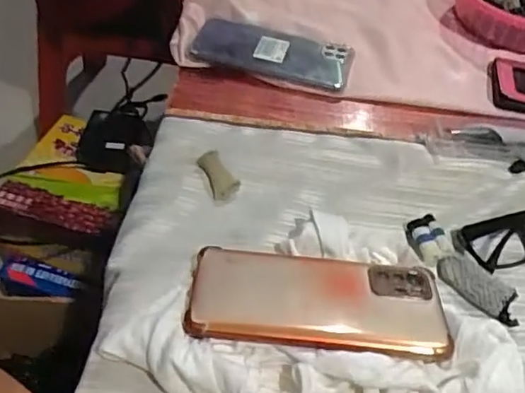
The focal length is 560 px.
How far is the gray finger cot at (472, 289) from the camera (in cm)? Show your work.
Endpoints: (436, 266), (518, 322)
Actual size ≈ 7.1 cm
Size in pixels = √((518 - 436)² + (322 - 266)²) = 99 px
Distance from the camera = focal length × actual size / size in pixels = 560 × 7.1 / 99 = 40.2 cm
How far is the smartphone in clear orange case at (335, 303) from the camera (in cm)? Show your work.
Endpoints: (189, 292), (445, 318)
Actual size ≈ 16.5 cm
Size in pixels = √((445 - 189)² + (318 - 292)²) = 257 px
Distance from the camera = focal length × actual size / size in pixels = 560 × 16.5 / 257 = 36.0 cm
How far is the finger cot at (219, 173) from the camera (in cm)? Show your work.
Endpoints: (200, 156), (230, 196)
Actual size ≈ 4.1 cm
Size in pixels = √((230 - 200)² + (196 - 156)²) = 50 px
Distance from the camera = focal length × actual size / size in pixels = 560 × 4.1 / 50 = 45.9 cm
